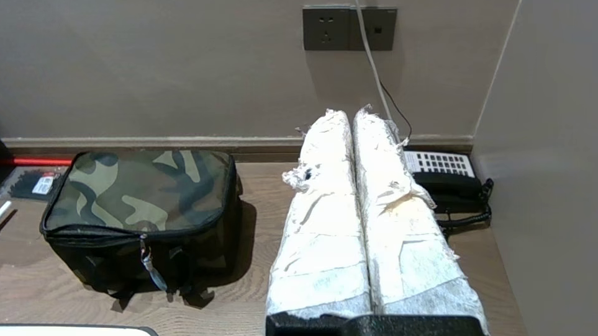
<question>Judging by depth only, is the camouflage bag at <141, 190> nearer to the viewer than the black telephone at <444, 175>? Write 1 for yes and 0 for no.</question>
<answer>1</answer>
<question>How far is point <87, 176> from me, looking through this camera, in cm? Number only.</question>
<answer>77.3</answer>
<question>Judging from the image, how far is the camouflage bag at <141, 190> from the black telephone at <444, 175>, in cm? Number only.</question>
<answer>62.8</answer>
